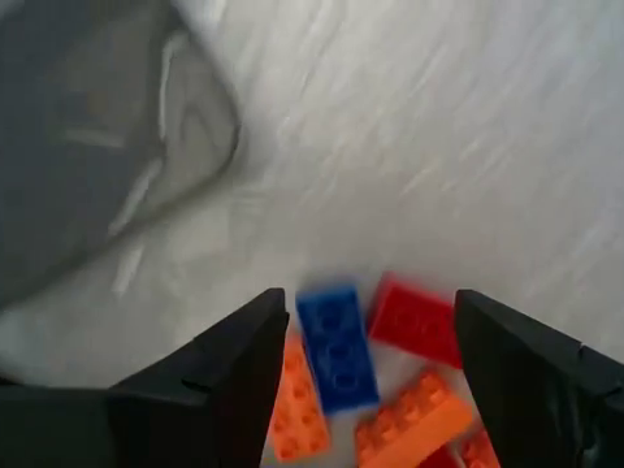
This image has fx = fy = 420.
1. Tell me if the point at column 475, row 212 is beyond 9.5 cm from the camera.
Yes.
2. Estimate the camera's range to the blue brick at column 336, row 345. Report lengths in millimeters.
That's 215 mm.
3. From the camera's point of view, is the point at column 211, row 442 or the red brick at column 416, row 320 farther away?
The red brick at column 416, row 320 sits farther back.
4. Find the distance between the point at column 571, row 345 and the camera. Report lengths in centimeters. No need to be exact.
Maybe 7 cm.
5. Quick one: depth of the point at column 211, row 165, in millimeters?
Depth: 221 mm.
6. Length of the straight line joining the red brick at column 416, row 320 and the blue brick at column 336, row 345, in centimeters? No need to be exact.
Roughly 4 cm.
